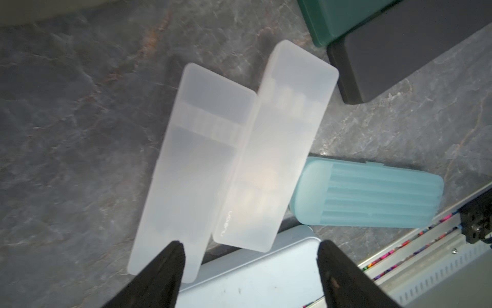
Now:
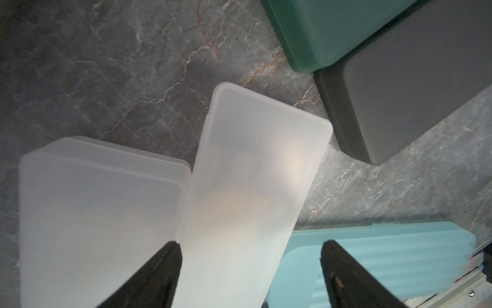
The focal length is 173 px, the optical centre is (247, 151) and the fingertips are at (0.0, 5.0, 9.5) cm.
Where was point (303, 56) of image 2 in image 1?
[322, 32]
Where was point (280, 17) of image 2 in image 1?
[310, 13]
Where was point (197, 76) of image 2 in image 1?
[262, 43]
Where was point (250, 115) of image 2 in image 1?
[294, 63]
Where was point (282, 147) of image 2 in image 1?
[308, 87]
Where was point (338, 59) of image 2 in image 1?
[342, 33]
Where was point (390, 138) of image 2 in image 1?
[374, 81]
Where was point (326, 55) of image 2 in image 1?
[335, 29]
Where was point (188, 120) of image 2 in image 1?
[254, 68]
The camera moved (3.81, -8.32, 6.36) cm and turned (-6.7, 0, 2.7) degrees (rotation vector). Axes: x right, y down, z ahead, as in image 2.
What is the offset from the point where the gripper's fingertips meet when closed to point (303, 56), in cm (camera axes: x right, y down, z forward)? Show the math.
In image 1: (322, 32)
Lens distortion: small, but non-square pixels can throw off triangulation
Estimated depth ≈ 9.0 cm
Right of the camera ≈ 2.9 cm
Down from the camera ≈ -4.7 cm
Offset = (right, down, depth) - fingertips = (2.9, -4.7, 9.0) - (0.0, 5.0, 9.5) = (2.9, -9.7, -0.5) cm
If I closed now, would that point be between the fingertips? no
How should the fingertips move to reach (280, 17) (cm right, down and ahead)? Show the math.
In image 1: (310, 13)
Lens distortion: small, but non-square pixels can throw off triangulation
Estimated depth ≈ 8.7 cm
Right of the camera ≈ 1.7 cm
Down from the camera ≈ -6.4 cm
Offset = (right, down, depth) - fingertips = (1.7, -6.4, 8.7) - (0.0, 5.0, 9.5) = (1.7, -11.4, -0.8) cm
If I closed now, would that point be between the fingertips? no
